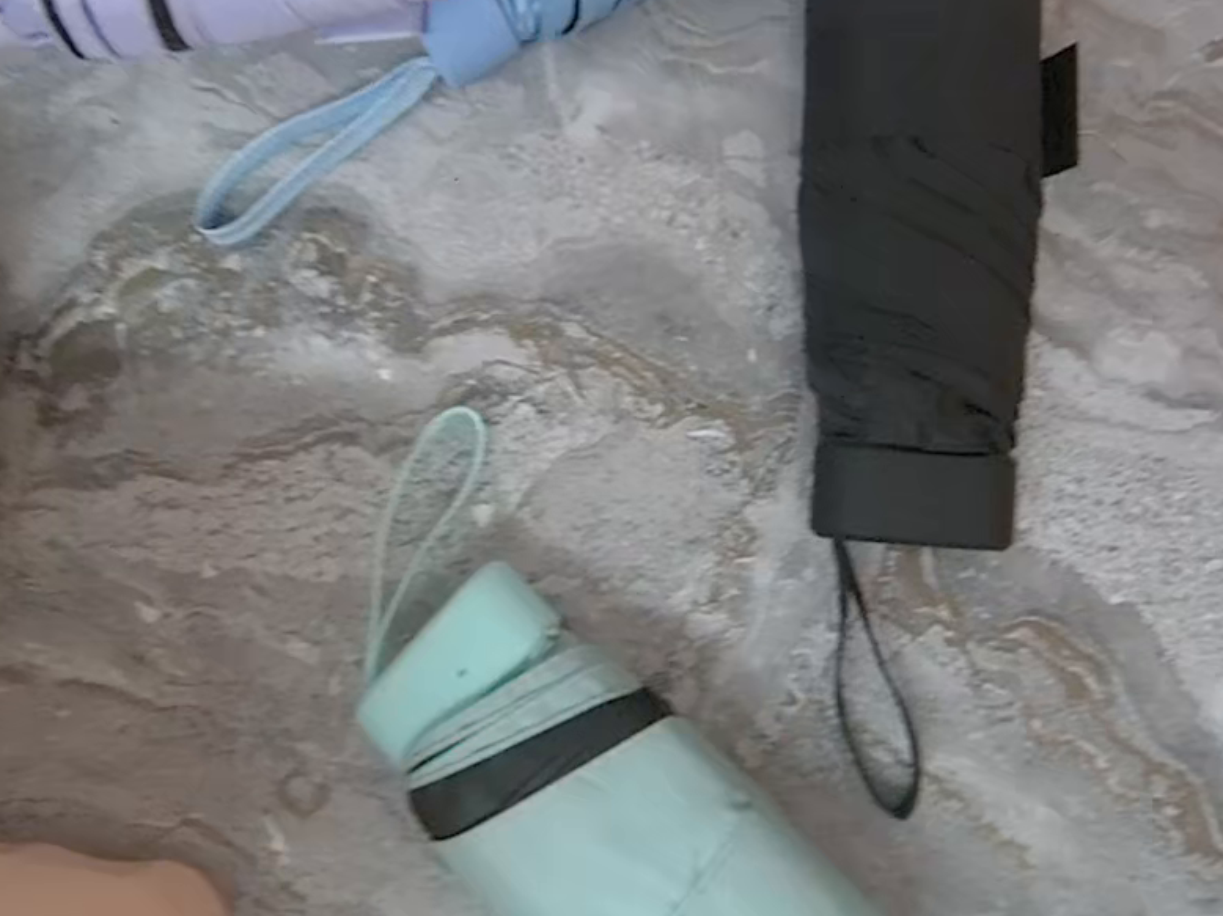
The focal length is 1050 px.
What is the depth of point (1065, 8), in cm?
31.1
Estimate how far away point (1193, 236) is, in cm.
30.5
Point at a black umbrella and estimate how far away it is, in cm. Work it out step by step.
Pixel: (942, 102)
Edge pixels: (807, 359), (1024, 367)
Span in pixels = sqrt((1024 - 807)**2 + (367 - 359)**2) = 217 px
Physical span ~ 5.7 cm
Depth = focal length * physical span / span in pixels = 1050 * 5.7 / 217 = 27.6 cm
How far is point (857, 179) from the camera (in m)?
0.279
